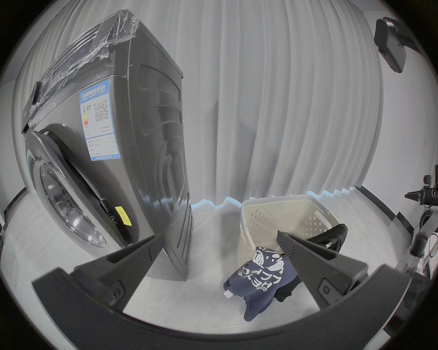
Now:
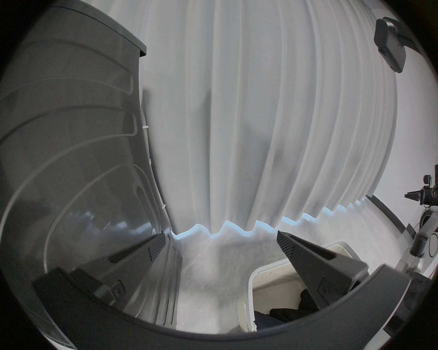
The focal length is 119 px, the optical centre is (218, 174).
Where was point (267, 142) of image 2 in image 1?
[254, 134]
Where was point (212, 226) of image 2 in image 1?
[216, 198]
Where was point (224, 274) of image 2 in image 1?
[225, 233]
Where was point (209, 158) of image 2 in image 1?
[216, 143]
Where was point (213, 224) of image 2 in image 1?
[217, 197]
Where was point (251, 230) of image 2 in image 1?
hidden
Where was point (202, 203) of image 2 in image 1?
[209, 179]
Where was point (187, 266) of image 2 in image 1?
[197, 227]
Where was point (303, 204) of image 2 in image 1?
[288, 185]
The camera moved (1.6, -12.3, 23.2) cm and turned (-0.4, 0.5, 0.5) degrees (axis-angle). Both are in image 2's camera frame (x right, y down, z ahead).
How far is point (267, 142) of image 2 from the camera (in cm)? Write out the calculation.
Match in image 1: (254, 134)
Lens distortion: small
Without the rotation = (254, 134) rotated by (0.4, -0.5, -0.5) degrees = (253, 133)
Shift in x = 253 - 267 = -14 px
Pixels from centre = 253 - 218 = 35 px
Depth = (focal length × move right - pixels from centre × move ahead) / shift = (119 × 1.6 - 35 × 23.2) / (-14) = (190.4 - 812) / (-14) = -621.6 / (-14) = 44.4 cm
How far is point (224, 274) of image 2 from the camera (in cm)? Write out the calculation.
Match in image 1: (225, 233)
Lens distortion: too large to triangulate
Depth ≈ 47.5 cm
